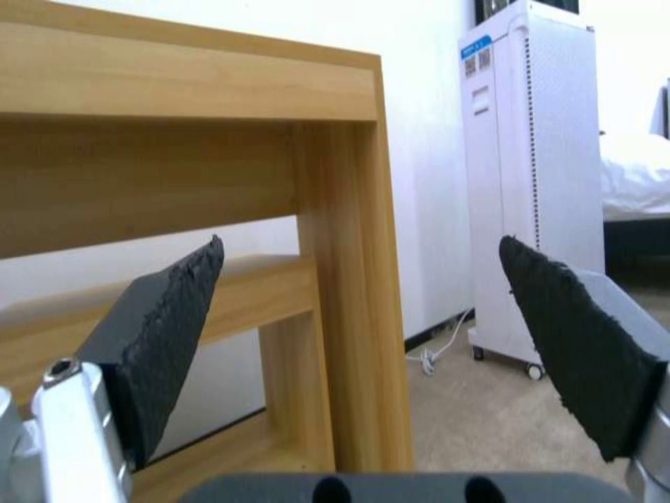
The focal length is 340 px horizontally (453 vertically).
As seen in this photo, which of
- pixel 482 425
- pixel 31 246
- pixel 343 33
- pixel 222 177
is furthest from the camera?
pixel 343 33

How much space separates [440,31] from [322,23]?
2.453ft

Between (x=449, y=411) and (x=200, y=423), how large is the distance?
84.3 centimetres

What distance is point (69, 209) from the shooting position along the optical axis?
2.136 ft

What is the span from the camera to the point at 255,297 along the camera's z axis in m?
0.708

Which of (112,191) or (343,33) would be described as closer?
(112,191)

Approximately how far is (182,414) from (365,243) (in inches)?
31.08

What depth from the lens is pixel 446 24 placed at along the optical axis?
1810mm

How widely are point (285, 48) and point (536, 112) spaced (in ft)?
3.085

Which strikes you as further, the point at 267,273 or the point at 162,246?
the point at 162,246

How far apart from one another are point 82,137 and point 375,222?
591mm

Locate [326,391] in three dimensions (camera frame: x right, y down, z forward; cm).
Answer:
(-2.4, 24.4, 79.1)

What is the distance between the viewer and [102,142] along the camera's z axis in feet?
2.211

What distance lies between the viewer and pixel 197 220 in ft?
2.602

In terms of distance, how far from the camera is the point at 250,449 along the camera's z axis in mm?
946

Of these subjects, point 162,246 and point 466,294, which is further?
point 466,294

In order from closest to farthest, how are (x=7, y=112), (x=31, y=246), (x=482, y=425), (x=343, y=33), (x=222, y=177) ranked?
1. (x=7, y=112)
2. (x=31, y=246)
3. (x=222, y=177)
4. (x=482, y=425)
5. (x=343, y=33)

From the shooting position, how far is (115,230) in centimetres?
69.9

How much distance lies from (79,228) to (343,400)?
662 millimetres

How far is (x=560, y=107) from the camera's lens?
1.176m

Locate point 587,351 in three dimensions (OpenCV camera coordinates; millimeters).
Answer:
(64, 19, 85)

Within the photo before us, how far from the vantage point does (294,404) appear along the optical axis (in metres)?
0.916

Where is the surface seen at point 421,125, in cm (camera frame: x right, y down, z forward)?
(42.9, -48.4, 171.4)
